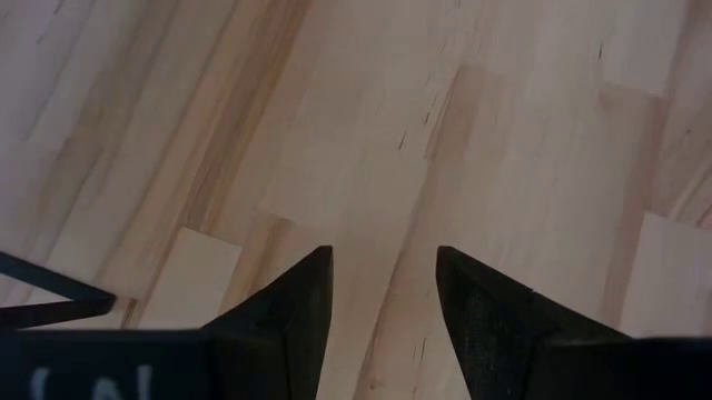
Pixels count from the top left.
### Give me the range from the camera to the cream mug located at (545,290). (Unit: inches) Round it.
I can't answer that: there isn't a cream mug in the photo.

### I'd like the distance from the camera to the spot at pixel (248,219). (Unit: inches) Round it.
9 inches

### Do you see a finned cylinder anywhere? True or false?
false

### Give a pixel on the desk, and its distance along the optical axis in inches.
(367,122), 9 inches

